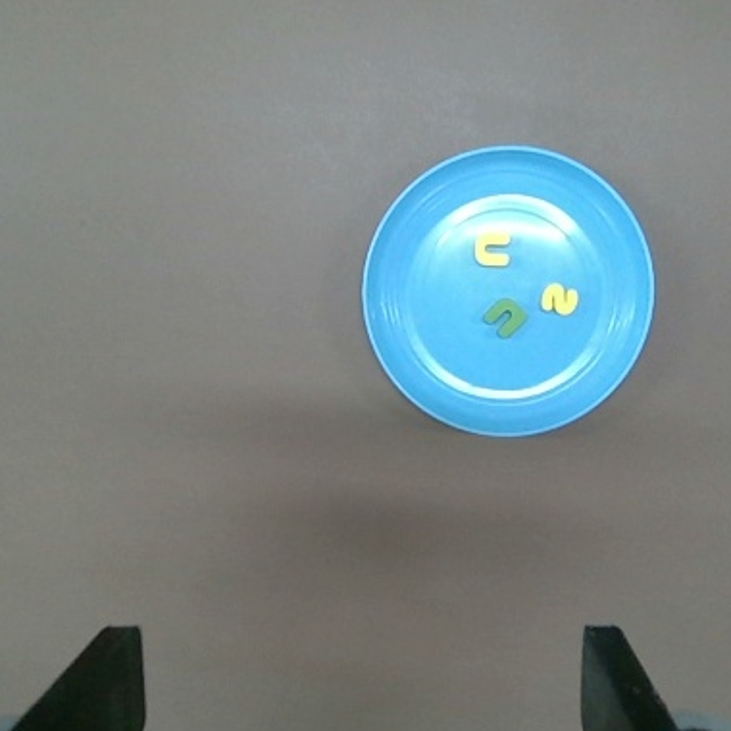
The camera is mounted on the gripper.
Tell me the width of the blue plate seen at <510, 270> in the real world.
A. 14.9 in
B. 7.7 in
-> B.
